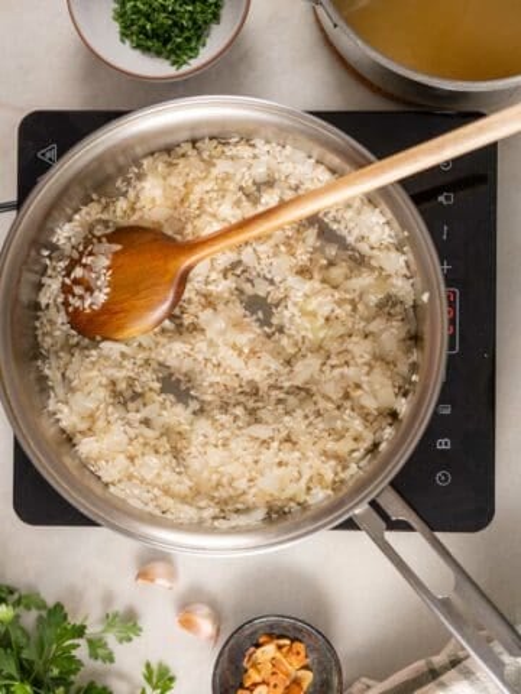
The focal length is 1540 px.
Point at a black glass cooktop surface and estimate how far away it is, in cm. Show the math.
Location: (469, 294)
Endpoints: (22, 181), (491, 359)
Size in pixels = sqrt((491 - 22)^2 + (359 - 181)^2) = 502 px
Physical size ≈ 35.2 cm
Depth = focal length * physical size / size in pixels = 1540 * 35.2 / 502 = 108.0 cm
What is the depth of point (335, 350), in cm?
108.3
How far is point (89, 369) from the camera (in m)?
1.086
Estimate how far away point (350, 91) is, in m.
1.117
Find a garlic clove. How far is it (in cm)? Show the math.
Location: (200, 620)
Endpoints: (183, 609), (217, 633)
Size in pixels = sqrt((217 - 183)^2 + (633 - 609)^2) = 42 px
Physical size ≈ 3.1 cm
Depth = focal length * physical size / size in pixels = 1540 * 3.1 / 42 = 113.7 cm
